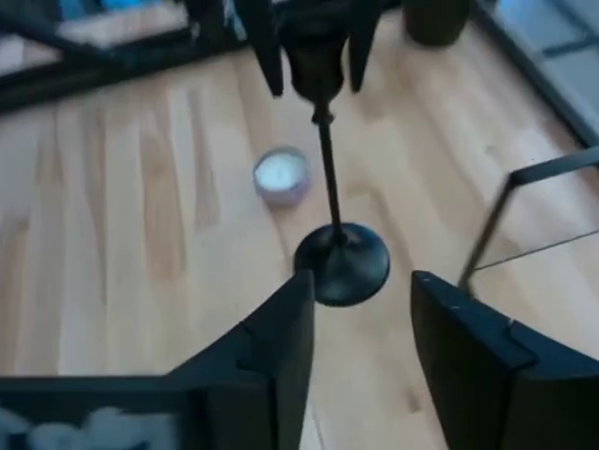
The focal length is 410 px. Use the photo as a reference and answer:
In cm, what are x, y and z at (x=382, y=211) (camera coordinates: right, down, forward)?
(8.9, -1.4, 42.7)

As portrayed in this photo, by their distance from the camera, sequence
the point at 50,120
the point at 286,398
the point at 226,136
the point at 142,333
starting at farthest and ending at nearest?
the point at 50,120, the point at 226,136, the point at 142,333, the point at 286,398

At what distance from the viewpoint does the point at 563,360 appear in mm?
58

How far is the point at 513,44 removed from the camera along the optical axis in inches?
19.85

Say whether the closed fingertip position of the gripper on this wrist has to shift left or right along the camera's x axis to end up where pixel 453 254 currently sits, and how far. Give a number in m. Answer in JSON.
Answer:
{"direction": "right", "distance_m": 0.134}

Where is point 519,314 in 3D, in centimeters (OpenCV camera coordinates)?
(17.6, 7.1, 30.9)

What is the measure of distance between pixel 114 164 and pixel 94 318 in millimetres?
200

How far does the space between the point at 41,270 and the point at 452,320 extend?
19.42 inches

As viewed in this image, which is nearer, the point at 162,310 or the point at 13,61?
the point at 162,310

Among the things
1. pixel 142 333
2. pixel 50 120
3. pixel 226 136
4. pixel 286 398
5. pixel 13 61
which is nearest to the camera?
pixel 286 398

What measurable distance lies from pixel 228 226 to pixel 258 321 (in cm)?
38.0

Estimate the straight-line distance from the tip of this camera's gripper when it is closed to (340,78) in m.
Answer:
0.099

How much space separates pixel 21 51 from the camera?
674 millimetres

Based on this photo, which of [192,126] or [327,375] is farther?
[192,126]

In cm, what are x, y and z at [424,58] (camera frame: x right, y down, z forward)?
(17.2, -22.8, 53.6)

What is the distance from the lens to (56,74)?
606 mm

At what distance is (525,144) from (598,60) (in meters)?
1.635

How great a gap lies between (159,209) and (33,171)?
19.5 cm

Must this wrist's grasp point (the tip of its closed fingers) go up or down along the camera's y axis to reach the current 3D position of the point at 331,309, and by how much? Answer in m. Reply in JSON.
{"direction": "down", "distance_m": 0.062}

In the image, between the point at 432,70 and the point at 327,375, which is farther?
the point at 432,70

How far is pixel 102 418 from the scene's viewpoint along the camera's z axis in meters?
0.035

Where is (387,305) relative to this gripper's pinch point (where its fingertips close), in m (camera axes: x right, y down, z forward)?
(0.064, 0.058, 0.268)

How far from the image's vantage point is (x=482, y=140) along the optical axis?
0.453 m

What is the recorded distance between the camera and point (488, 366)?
0.063 meters

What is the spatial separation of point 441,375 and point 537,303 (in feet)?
0.923

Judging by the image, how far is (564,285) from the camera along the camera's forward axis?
1.028 feet

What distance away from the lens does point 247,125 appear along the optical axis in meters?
0.522
